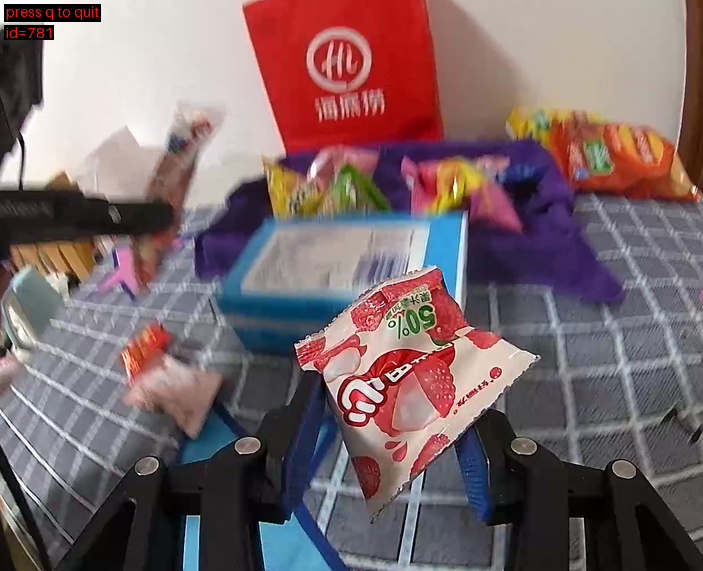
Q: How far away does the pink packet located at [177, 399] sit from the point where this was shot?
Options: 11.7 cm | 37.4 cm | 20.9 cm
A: 20.9 cm
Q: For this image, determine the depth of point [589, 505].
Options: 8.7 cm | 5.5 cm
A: 5.5 cm
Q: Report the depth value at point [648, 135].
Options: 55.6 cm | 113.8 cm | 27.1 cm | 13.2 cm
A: 27.1 cm
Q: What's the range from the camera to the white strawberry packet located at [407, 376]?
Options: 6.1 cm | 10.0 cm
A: 10.0 cm
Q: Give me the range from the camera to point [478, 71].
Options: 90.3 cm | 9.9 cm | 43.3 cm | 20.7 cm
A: 43.3 cm
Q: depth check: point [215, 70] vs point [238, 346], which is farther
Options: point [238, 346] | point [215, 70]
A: point [215, 70]
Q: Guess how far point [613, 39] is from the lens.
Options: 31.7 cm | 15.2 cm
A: 31.7 cm
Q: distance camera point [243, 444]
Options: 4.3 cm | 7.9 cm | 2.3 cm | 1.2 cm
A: 7.9 cm
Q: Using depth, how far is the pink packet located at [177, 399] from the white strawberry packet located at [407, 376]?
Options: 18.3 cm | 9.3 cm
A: 18.3 cm
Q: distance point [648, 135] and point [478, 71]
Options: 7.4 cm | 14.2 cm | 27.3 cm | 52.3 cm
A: 27.3 cm
